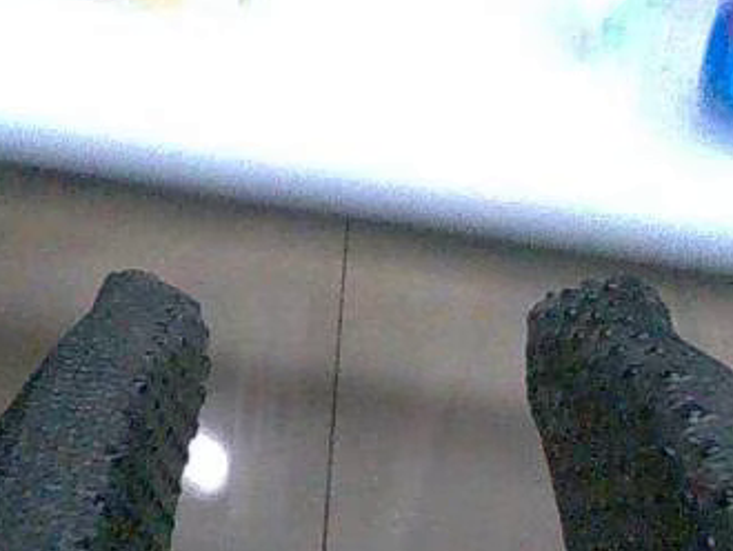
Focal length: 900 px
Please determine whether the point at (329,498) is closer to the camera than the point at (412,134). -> No.
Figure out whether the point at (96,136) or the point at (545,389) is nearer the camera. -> The point at (545,389).
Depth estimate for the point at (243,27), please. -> Roughly 34.0 centimeters.
